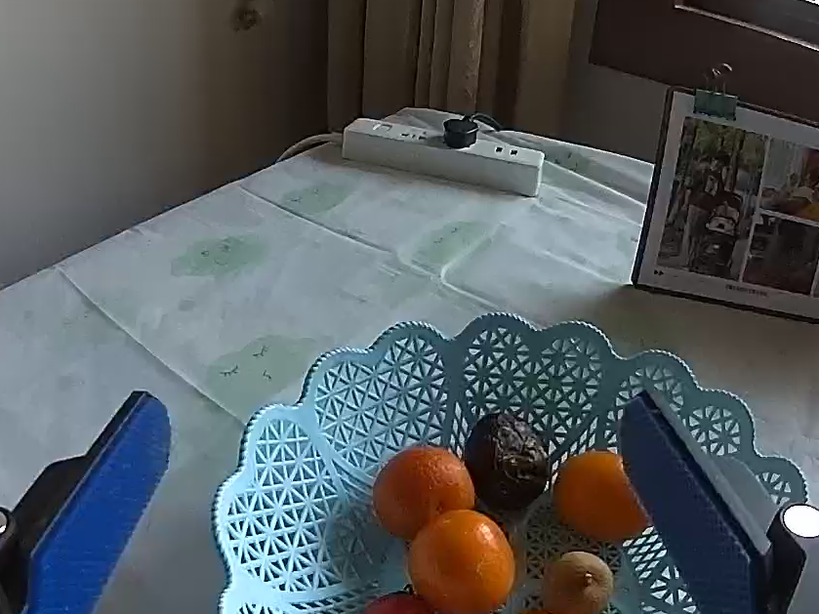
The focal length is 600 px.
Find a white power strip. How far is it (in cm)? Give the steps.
Pixel: (496, 165)
Opposite edges: (344, 133), (540, 170)
Size in pixels = sqrt((540 - 344)^2 + (170 - 133)^2) = 199 px
Actual size: about 18.6 cm
Depth = focal length * actual size / size in pixels = 600 * 18.6 / 199 = 56.1 cm
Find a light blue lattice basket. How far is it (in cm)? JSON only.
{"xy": [307, 552], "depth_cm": 19.6}
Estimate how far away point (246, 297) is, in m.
0.364
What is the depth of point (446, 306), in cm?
37.2
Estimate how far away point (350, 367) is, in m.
0.245
